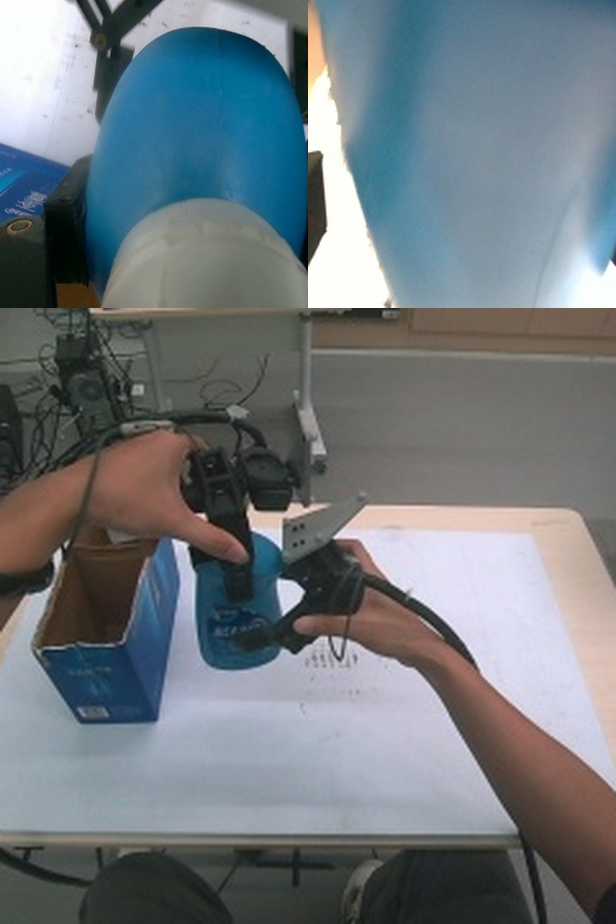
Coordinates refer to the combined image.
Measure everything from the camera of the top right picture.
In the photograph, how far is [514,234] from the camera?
0.081m

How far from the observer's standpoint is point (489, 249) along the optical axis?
0.080 metres

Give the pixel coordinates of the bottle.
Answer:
(486, 159)

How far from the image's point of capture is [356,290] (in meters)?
0.264

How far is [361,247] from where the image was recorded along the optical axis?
289 mm
